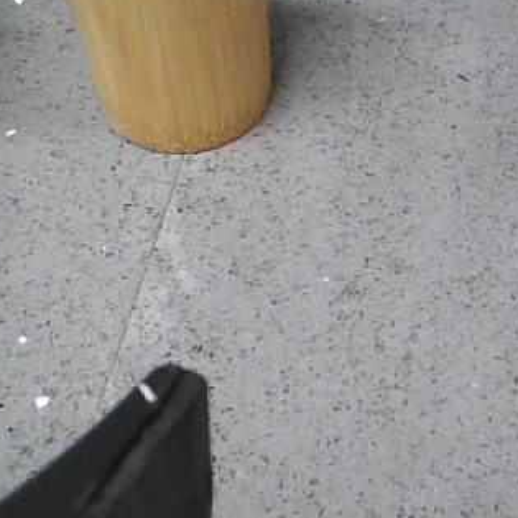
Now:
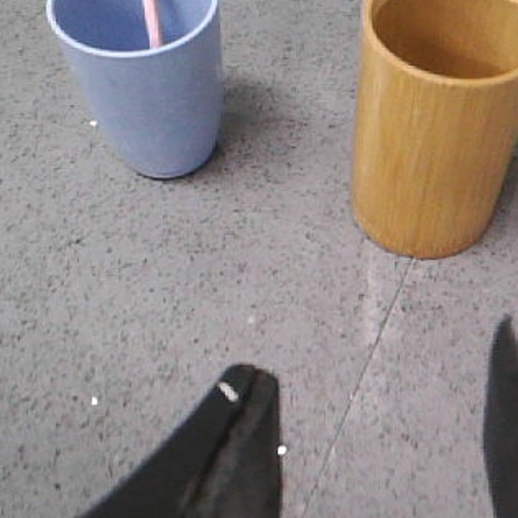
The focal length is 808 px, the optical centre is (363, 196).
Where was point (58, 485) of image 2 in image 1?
out of view
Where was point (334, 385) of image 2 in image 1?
[104, 311]
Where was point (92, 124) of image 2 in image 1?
out of view
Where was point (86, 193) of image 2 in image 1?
out of view
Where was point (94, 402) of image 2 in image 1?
out of view
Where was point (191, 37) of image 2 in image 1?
out of view
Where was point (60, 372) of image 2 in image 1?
out of view
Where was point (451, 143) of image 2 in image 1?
out of view
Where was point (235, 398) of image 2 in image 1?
on the gripper
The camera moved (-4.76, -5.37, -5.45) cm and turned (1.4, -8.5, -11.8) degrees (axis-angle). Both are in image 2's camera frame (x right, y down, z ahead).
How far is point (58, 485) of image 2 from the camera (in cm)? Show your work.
In image 1: out of view, so can't triangulate
Depth by eye ≈ 34.8 cm
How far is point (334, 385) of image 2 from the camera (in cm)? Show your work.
In image 1: (104, 311)
Lens distortion: small
Without the rotation = (104, 311) rotated by (-1.4, 8.5, 11.8) degrees = (211, 285)
Shift in x = 211 - 334 = -123 px
Pixels from centre = 211 - 363 = -152 px
Depth = (focal length * move right - pixels from centre * move ahead) / shift = (808 * (-4.76) - (-152) * (-5.45)) / (-123) = (-3846.08 - 828.4) / (-123) = -4674.48 / (-123) = 38.0 cm
